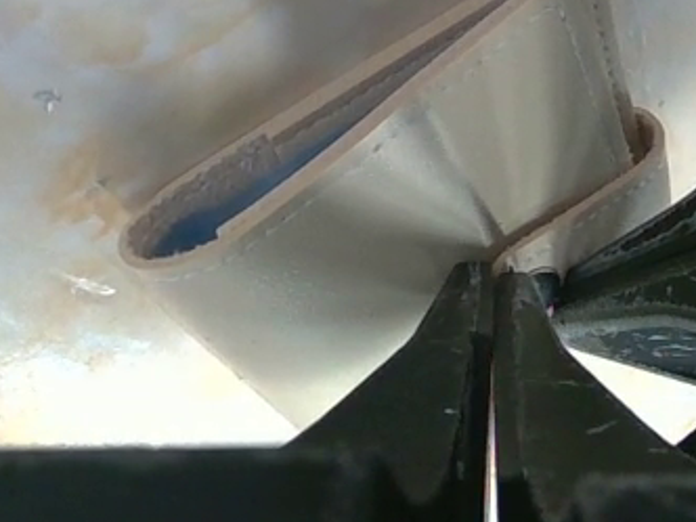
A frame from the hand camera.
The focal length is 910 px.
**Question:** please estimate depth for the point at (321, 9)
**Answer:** Along the camera's viewing axis, the point at (321, 9) is 123mm out.

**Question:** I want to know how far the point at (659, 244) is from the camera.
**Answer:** From the viewpoint of this photo, the point at (659, 244) is 128mm away.

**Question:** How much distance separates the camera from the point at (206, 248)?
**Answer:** The estimated depth of the point at (206, 248) from the camera is 126mm.

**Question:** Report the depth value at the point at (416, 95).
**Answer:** The scene depth at the point at (416, 95) is 122mm.

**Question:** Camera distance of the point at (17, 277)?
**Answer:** The point at (17, 277) has a depth from the camera of 131mm.

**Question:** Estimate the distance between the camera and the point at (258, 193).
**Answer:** From the lens, the point at (258, 193) is about 132mm away.

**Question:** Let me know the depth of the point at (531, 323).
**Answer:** Seen from the camera, the point at (531, 323) lies at a depth of 114mm.

